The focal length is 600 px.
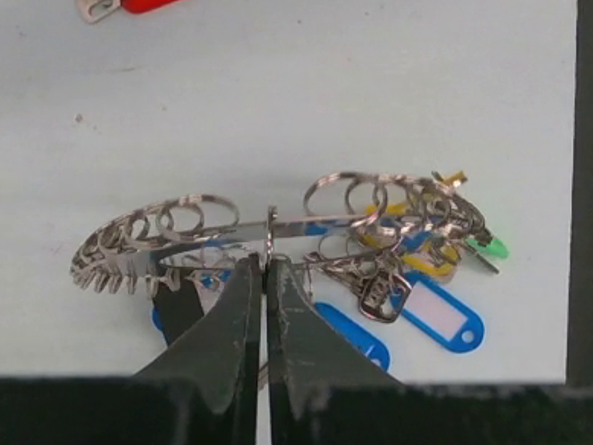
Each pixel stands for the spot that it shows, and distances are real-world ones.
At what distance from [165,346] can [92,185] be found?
0.303ft

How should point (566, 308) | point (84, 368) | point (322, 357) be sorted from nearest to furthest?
point (322, 357) → point (566, 308) → point (84, 368)

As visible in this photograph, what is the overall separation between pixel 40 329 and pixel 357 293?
167 millimetres

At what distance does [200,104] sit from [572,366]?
22.2 centimetres

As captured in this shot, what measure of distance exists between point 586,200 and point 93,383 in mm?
295

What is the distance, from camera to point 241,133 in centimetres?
30.0

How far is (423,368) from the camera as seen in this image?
0.959 feet

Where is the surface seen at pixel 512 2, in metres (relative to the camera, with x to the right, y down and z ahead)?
(0.105, -0.107, 0.288)

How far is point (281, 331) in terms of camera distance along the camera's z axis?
96mm

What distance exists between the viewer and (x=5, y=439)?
3.3cm

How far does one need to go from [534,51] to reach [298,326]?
0.797ft

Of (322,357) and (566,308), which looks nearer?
(322,357)

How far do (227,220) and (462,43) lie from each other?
0.145 m

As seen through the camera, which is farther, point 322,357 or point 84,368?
point 84,368

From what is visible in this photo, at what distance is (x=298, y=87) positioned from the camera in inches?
11.70

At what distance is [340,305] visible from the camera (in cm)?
29.6

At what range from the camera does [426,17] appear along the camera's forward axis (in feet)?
0.955

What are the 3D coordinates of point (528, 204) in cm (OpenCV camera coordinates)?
(11.0, -0.9, 28.8)

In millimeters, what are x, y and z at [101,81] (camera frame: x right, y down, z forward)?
(-103, -75, 307)

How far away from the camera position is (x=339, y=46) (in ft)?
0.969

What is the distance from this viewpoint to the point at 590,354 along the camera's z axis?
0.289m

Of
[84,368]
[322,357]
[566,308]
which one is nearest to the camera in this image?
[322,357]
